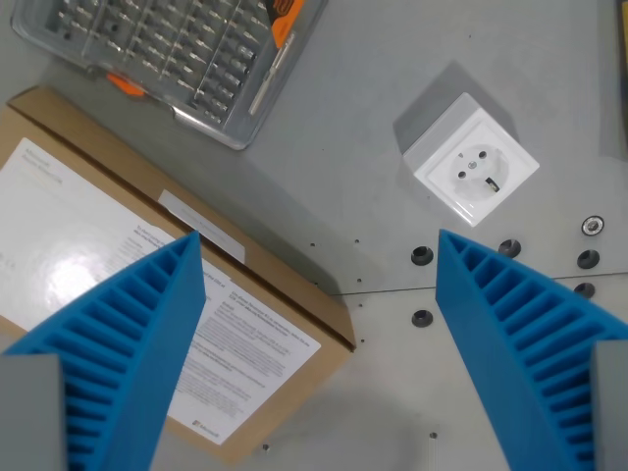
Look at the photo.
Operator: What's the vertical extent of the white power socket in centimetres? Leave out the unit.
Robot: 4.8
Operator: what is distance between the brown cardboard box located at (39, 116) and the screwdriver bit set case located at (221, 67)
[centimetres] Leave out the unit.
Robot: 12.0
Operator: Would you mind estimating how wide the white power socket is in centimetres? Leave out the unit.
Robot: 7.3
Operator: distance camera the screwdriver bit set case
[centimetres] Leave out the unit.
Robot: 40.3
